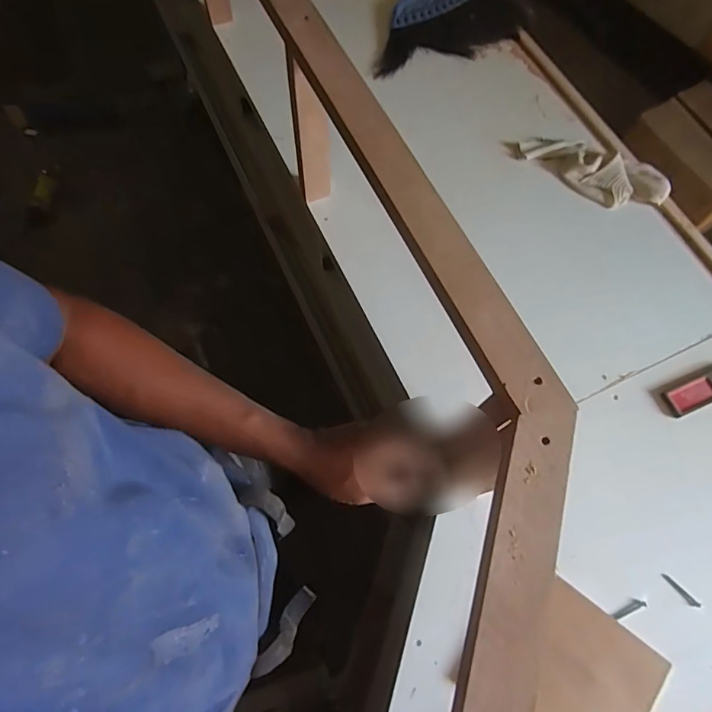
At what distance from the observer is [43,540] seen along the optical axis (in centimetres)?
20.9

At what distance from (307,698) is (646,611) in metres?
0.894

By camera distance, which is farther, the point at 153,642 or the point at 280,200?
the point at 280,200

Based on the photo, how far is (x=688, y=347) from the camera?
2.384 feet

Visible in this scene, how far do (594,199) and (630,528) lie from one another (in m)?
0.556

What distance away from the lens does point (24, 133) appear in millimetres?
2088

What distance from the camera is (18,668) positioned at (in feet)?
0.649

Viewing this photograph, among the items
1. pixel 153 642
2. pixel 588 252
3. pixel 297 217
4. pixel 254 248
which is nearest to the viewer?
pixel 153 642

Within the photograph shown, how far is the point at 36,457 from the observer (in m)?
0.221

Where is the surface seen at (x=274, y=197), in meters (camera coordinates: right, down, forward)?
(-0.307, -0.593, 1.731)

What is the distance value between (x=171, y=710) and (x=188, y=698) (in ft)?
0.041

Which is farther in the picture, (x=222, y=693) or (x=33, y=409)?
(x=222, y=693)

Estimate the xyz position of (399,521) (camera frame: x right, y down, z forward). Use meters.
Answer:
(0.119, 0.459, 1.280)

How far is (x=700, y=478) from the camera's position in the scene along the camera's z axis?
65.1cm

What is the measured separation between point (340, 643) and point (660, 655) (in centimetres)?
86.2

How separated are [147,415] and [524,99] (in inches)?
36.18

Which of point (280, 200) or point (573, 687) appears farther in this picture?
point (280, 200)

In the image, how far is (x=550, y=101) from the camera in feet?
3.015

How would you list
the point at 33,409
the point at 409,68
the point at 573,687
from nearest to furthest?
the point at 33,409 < the point at 573,687 < the point at 409,68

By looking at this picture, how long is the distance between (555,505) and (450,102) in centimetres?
84.7

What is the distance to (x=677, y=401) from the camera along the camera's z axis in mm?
685

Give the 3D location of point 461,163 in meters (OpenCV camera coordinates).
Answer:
(0.196, -0.357, 0.856)

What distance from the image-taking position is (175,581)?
298 mm
